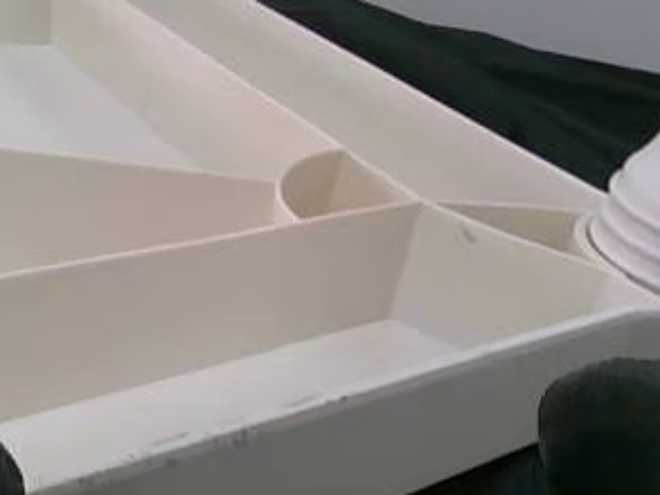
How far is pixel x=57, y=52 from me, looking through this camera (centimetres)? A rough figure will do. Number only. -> 36
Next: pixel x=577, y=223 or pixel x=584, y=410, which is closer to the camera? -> pixel x=584, y=410
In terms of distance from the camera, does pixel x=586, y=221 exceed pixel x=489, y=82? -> nope
